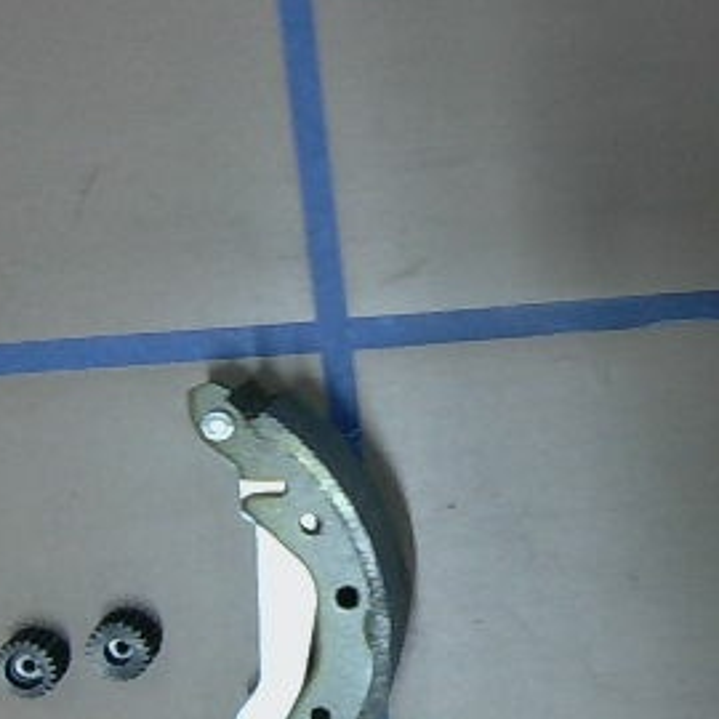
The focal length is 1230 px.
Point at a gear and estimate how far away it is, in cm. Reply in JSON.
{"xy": [35, 656], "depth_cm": 40.5}
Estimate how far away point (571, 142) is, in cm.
36.9
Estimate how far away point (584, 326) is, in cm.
38.2
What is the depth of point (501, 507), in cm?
39.8
